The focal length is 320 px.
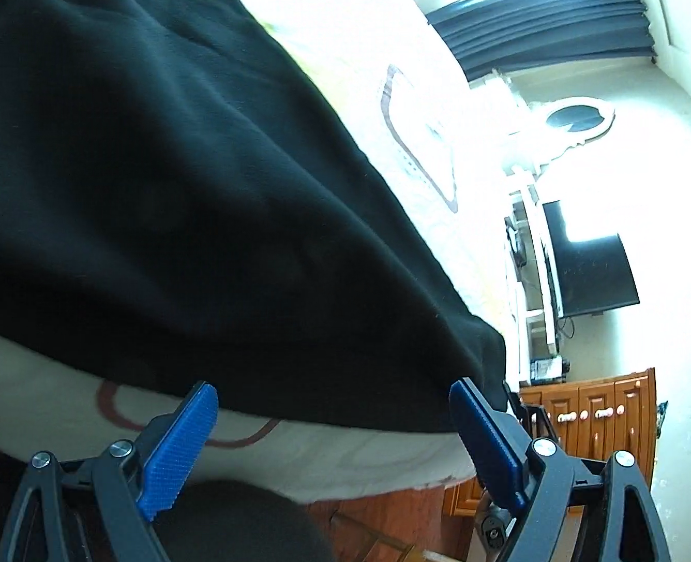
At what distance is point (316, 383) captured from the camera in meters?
0.15

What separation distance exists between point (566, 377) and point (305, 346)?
1897 mm

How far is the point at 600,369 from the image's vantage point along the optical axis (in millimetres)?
1404

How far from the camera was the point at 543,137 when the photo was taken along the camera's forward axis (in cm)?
226.4

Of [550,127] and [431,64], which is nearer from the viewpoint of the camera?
[431,64]

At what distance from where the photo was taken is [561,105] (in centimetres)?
223.3

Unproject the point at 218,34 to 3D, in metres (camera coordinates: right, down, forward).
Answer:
(-0.071, -0.143, 0.132)

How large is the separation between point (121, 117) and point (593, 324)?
2.21m

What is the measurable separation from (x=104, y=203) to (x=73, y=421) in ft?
0.29

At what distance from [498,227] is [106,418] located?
83.5 centimetres

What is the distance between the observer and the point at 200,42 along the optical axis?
0.12m

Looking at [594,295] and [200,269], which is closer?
[200,269]

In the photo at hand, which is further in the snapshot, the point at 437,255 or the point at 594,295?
the point at 594,295

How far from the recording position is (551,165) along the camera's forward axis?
7.100 ft

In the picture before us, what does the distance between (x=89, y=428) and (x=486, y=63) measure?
356.5cm

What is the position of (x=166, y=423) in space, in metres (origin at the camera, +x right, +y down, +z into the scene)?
(-0.052, 0.041, 0.076)

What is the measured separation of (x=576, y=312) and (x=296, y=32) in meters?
1.82

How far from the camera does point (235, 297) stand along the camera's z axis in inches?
4.82

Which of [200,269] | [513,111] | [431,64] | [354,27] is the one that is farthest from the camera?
[513,111]

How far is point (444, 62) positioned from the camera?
88.8cm

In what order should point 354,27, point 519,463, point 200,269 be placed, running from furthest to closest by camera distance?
point 354,27 → point 200,269 → point 519,463

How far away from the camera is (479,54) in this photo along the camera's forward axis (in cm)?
233.5

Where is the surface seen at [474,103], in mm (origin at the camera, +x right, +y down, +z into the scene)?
(579, -794, 1185)
